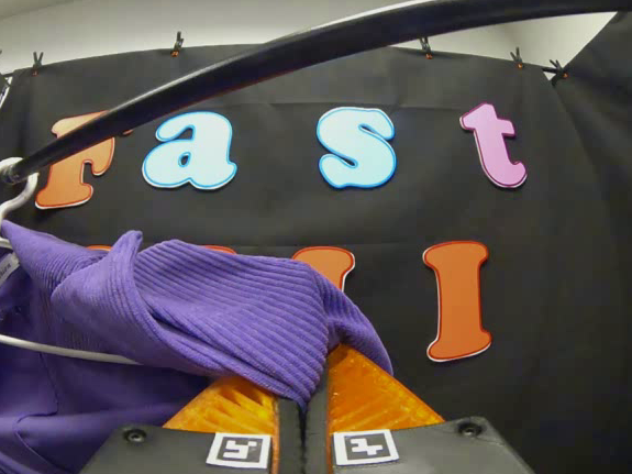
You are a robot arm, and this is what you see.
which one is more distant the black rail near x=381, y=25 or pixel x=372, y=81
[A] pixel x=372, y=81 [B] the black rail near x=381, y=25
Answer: A
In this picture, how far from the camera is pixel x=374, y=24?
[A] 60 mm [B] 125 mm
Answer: B
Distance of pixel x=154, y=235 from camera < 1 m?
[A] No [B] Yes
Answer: B
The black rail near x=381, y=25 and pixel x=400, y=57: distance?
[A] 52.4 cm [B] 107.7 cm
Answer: B
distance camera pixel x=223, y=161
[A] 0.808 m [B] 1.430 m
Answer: A
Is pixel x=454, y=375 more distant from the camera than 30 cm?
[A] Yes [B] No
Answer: A
